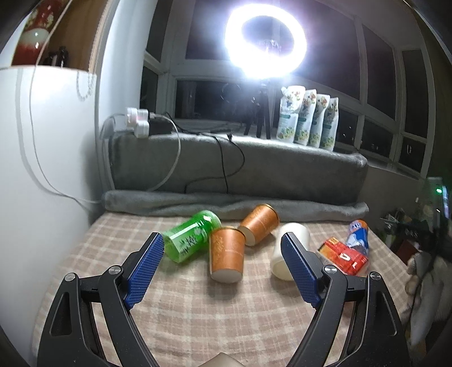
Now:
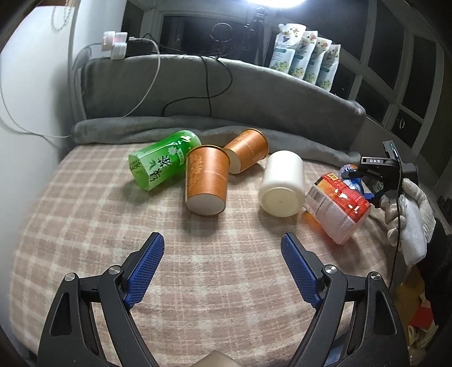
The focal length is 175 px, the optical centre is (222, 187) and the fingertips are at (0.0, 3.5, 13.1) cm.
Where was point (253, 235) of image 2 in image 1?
[266, 297]
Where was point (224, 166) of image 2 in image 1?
[241, 244]
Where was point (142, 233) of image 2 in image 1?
[175, 297]
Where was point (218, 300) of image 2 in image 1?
[236, 346]
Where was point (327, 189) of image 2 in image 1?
[328, 252]
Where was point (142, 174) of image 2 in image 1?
[171, 248]
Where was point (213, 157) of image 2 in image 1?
[232, 238]
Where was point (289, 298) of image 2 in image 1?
[295, 343]
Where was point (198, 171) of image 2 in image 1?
[220, 250]
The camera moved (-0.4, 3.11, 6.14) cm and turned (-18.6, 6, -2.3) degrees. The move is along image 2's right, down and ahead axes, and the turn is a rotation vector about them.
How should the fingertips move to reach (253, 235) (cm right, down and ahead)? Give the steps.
Same point in image 1: (266, 297)
Lens distortion: too large to triangulate
Estimated depth ≈ 23.2 cm
Right of the camera ≈ 4.3 cm
Down from the camera ≈ 6.6 cm
From the fingertips = (right, down, depth) − fingertips = (4.3, 6.6, 23.2) − (0.0, 3.5, 13.1) = (4.3, 3.1, 10.1) cm
Would the fingertips close on that exact spot? no
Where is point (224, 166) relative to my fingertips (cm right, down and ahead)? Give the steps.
Same point in image 1: (241, 244)
Lens distortion: too large to triangulate
Estimated depth ≈ 24.8 cm
Right of the camera = (x − centre x) × depth ÷ focal length = (224 − 222) × 24.8 ÷ 175 = 0.3 cm
Down from the camera = (y − centre y) × depth ÷ focal length = (166 − 187) × 24.8 ÷ 175 = -3.0 cm
From the fingertips = (right, down, depth) − fingertips = (0.3, -3.0, 24.8) − (0.0, 3.5, 13.1) = (0.3, -6.5, 11.7) cm
Would the fingertips close on that exact spot? no
